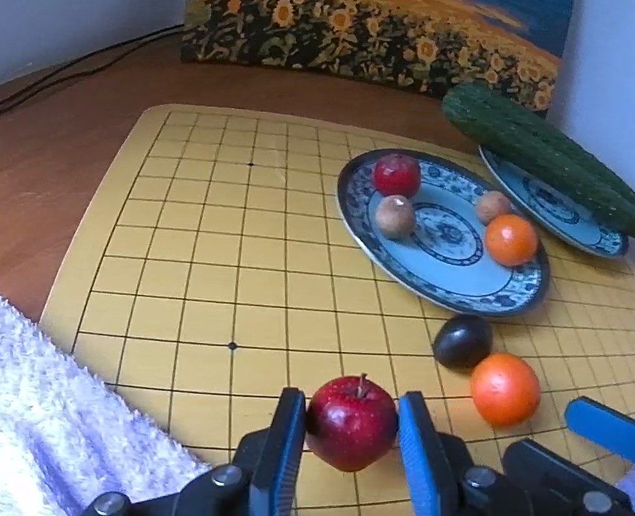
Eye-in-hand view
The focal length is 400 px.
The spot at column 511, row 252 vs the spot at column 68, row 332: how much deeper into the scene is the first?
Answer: 7.1 cm
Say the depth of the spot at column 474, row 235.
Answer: 24.7 cm
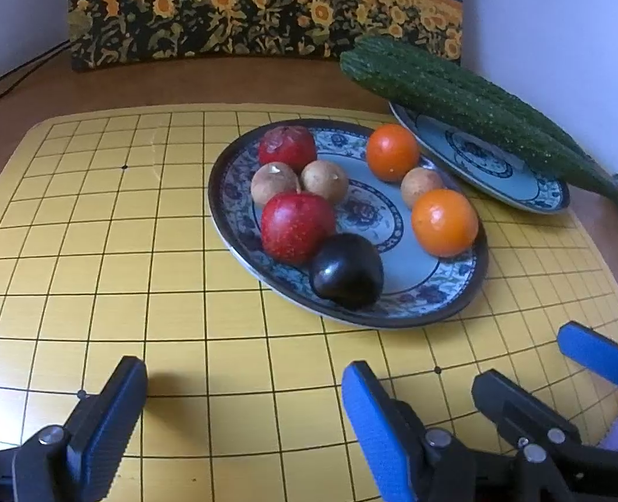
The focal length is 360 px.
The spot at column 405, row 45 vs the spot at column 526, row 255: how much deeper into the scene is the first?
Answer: 6.7 cm
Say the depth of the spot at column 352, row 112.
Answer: 27.8 cm
